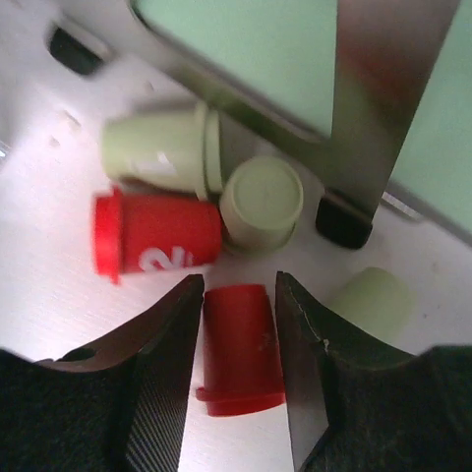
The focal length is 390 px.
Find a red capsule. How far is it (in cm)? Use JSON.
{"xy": [237, 345], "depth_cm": 12.8}
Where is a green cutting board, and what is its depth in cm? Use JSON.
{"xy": [246, 49], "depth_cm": 10.6}
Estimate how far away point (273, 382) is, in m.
0.12
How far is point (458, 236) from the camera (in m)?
0.12
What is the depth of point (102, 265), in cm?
12.4
